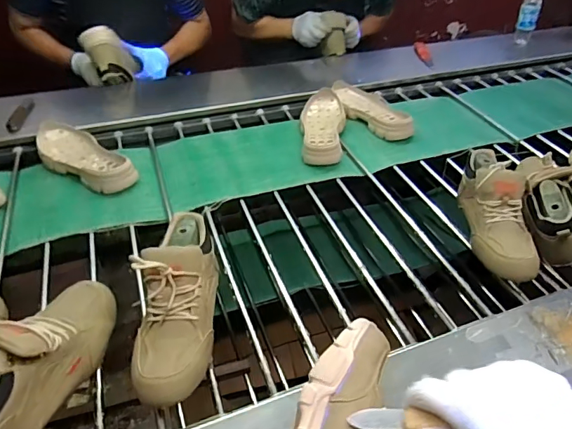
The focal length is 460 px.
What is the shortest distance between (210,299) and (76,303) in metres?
0.174

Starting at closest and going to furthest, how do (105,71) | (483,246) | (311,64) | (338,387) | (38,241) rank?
(338,387) → (483,246) → (38,241) → (105,71) → (311,64)

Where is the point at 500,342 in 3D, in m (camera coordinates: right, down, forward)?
(0.290, 0.174, 0.590)

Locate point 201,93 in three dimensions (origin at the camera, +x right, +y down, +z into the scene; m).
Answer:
(-0.283, -0.408, 1.618)

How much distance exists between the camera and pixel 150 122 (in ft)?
3.774

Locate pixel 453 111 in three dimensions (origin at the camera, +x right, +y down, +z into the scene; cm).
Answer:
(45.5, -28.0, 122.4)

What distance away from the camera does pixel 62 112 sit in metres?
1.224

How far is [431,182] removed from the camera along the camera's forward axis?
39.64 inches

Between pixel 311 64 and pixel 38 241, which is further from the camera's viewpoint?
pixel 311 64

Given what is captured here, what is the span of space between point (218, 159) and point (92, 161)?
0.255 m

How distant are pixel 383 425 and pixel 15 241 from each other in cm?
71.0

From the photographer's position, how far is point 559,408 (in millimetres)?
313

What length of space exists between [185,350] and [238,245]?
0.696 meters

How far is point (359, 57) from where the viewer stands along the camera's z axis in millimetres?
1558

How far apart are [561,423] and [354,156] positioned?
0.784m

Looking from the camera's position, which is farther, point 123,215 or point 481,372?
point 123,215

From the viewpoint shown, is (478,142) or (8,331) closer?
(8,331)

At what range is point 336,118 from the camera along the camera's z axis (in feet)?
3.743

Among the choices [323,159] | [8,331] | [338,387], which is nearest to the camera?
[338,387]

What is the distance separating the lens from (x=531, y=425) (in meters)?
0.307

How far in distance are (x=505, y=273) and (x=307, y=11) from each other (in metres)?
1.071

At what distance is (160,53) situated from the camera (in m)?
1.396

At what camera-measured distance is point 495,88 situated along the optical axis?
52.95 inches
